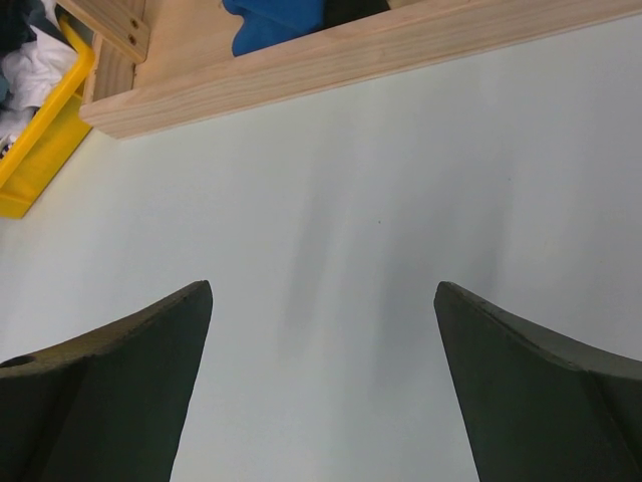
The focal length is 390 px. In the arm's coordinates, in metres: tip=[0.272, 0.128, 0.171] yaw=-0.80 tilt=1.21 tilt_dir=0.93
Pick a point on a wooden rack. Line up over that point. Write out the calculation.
Wooden rack: pixel (141, 59)
Where the gripper would land: (408, 322)
Offset right in the image ~ -0.287 m
Offset up in the image ~ 0.315 m
Image right, in the arm's axes = (cos(yaw), sin(yaw)) = (cos(-0.80), sin(-0.80)) = (0.697, -0.717)
Image up, in the arm's axes = (-sin(yaw), cos(yaw)) = (0.717, 0.697)
Move = offset right * image right + offset up * image up = -0.287 * (0.697, -0.717) + 0.315 * (0.717, 0.697) = (0.026, 0.425) m
New position = tip + move = (0.272, 0.128) + (0.026, 0.425) = (0.298, 0.553) m
Distance to move = sqrt(0.026**2 + 0.425**2) = 0.426 m
Lined up already (within 0.02 m)? 0.426 >= 0.02, so no
